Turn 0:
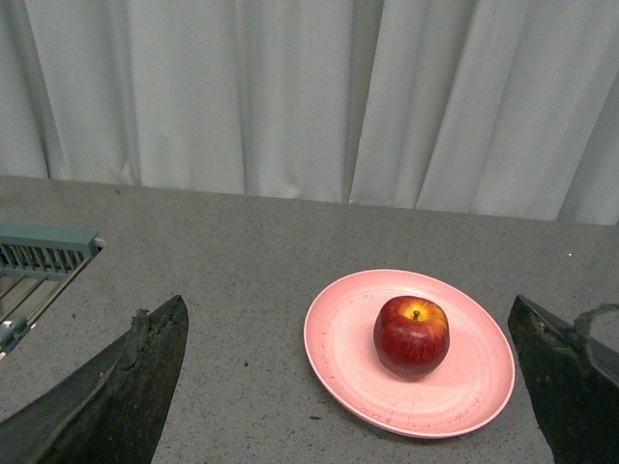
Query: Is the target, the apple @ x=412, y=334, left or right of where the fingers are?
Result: right
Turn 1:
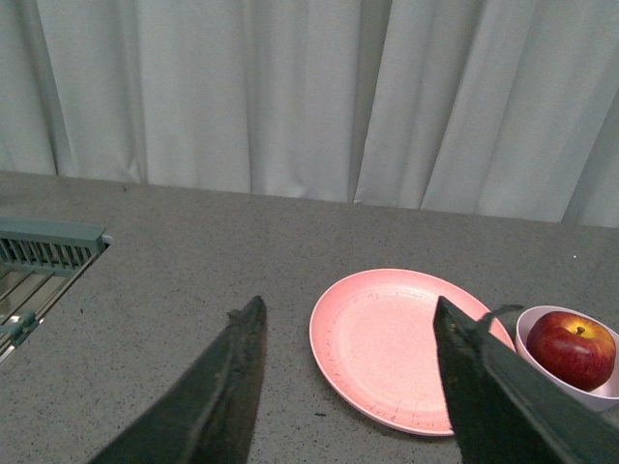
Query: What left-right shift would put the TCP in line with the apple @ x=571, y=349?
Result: right 9.9 inches
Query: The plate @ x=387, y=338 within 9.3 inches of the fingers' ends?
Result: no
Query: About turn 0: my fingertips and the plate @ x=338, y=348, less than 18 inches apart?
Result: yes
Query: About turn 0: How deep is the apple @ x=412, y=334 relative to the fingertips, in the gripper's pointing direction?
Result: about 7.7 inches
